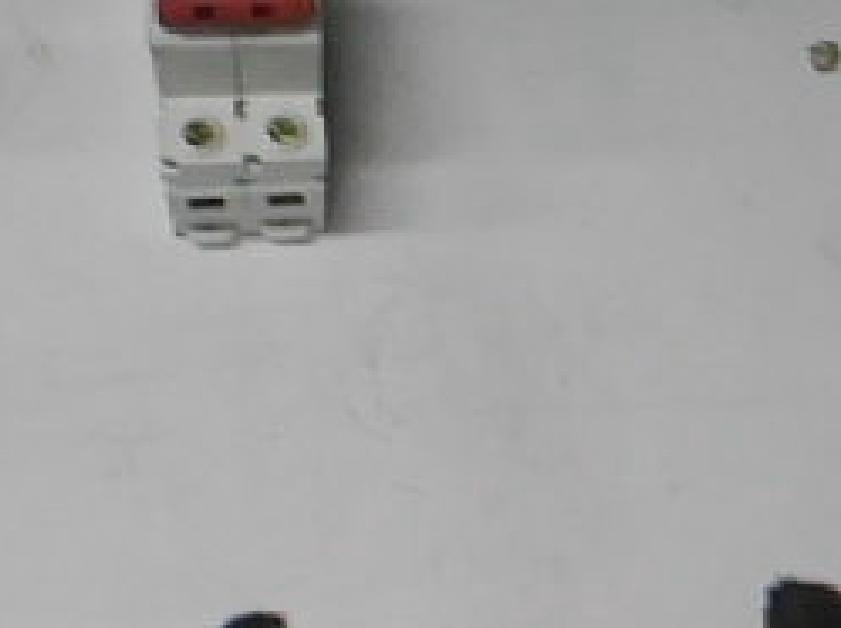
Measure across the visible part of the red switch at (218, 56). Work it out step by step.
Physical span ≈ 3.5 cm
Edges: (153, 59), (325, 52)
Apparent span = √((325 - 153)² + (59 - 52)²) = 172 px
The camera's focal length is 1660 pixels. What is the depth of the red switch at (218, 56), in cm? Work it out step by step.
Distance = focal length × physical span / apparent span = 1660 × 3.5 / 172 = 33.8 cm
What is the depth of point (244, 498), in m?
0.369
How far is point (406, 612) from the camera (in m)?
0.363
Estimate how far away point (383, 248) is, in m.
0.398
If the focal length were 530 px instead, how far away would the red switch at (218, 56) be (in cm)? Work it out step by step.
Distance = focal length × physical span / apparent span = 530 × 3.5 / 172 = 10.8 cm
